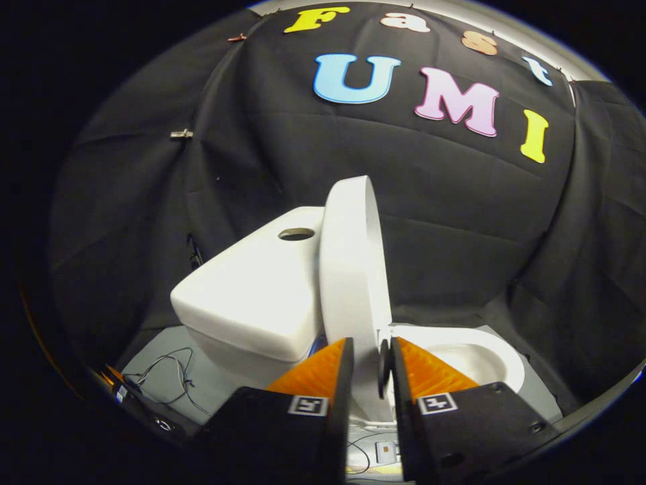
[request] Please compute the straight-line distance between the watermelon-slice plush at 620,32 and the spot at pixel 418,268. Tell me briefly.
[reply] This photo doesn't show any watermelon-slice plush.
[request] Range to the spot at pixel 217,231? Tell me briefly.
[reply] Relative to the camera, the spot at pixel 217,231 sits at a depth of 101.9 cm.
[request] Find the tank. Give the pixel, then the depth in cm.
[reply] 251,289, 18.1 cm
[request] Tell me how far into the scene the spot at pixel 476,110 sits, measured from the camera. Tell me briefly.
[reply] Looking through the camera, the spot at pixel 476,110 is about 59.5 cm away.
